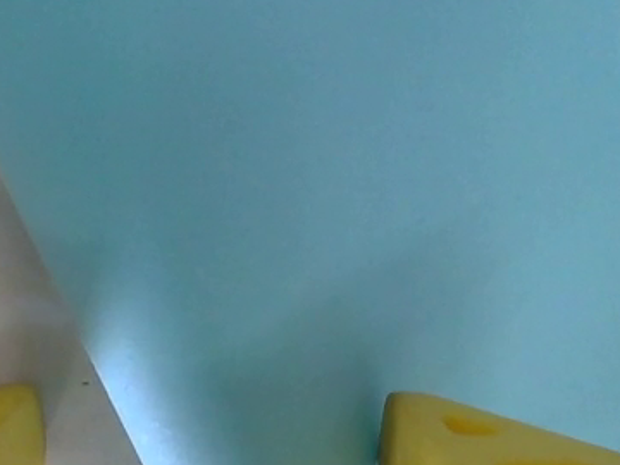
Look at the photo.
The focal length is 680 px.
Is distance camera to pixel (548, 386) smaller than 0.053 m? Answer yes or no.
no
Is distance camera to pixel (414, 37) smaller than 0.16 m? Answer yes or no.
yes
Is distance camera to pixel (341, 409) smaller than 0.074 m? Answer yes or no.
no
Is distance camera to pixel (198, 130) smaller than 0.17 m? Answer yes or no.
yes
